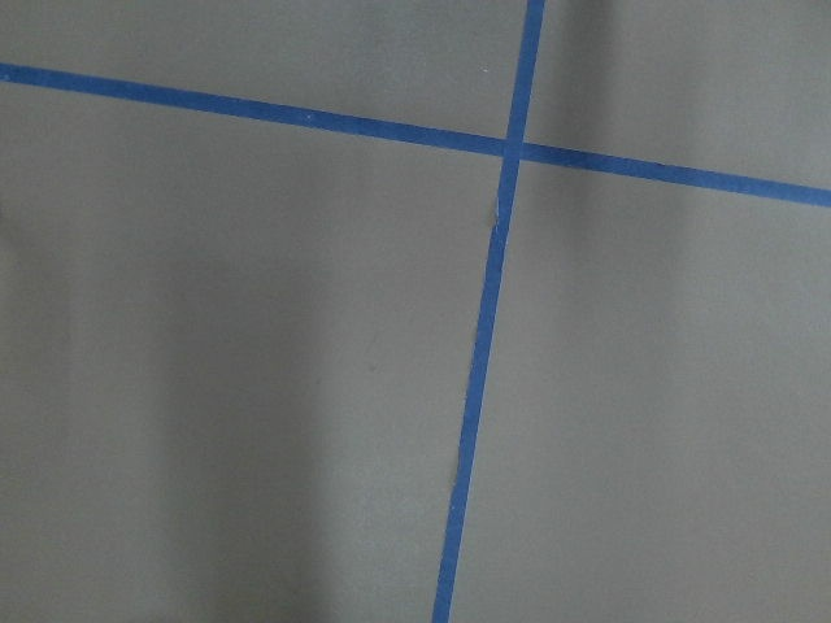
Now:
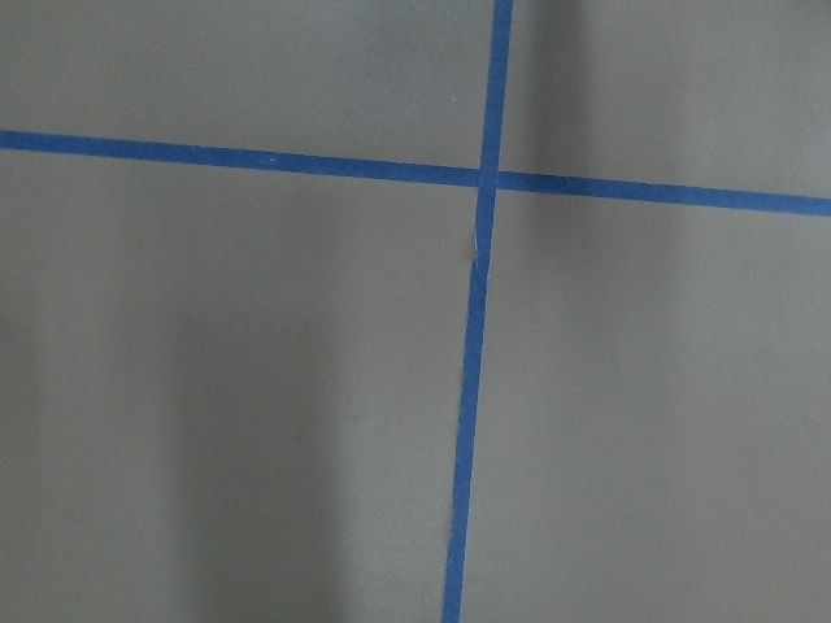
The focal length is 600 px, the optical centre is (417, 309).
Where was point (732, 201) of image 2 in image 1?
[740, 187]
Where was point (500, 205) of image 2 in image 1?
[523, 175]
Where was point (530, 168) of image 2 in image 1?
[553, 141]
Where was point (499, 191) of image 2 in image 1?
[522, 162]
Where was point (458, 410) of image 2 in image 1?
[470, 368]
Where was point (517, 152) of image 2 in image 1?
[542, 126]
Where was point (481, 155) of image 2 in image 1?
[508, 126]
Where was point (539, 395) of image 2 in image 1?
[546, 358]
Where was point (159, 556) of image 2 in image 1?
[175, 490]
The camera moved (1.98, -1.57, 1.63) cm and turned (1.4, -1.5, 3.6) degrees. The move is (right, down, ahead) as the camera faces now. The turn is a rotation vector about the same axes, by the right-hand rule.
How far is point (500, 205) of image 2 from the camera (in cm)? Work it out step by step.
Same point in image 1: (523, 175)
Lens distortion: small
With the camera's turn undone = (523, 175) rotated by (-1.4, 1.5, -3.6) degrees = (530, 183)
Shift in x = 530 − 500 = 30 px
Pixels from centre = 530 − 417 = 113 px
Depth = (focal length × move right − pixels from centre × move ahead) ÷ shift = (600 × 1.98 − 113 × 1.63) ÷ 30 = (1188 − 184.19) ÷ 30 = 1003.81 ÷ 30 = 33.5 cm
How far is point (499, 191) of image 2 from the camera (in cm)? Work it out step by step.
Same point in image 1: (522, 162)
Lens distortion: small
With the camera's turn undone = (522, 162) rotated by (-1.4, 1.5, -3.6) degrees = (529, 170)
Shift in x = 529 − 499 = 30 px
Pixels from centre = 529 − 417 = 112 px
Depth = (focal length × move right − pixels from centre × move ahead) ÷ shift = (600 × 1.98 − 112 × 1.63) ÷ 30 = (1188 − 182.56) ÷ 30 = 1005.44 ÷ 30 = 33.5 cm
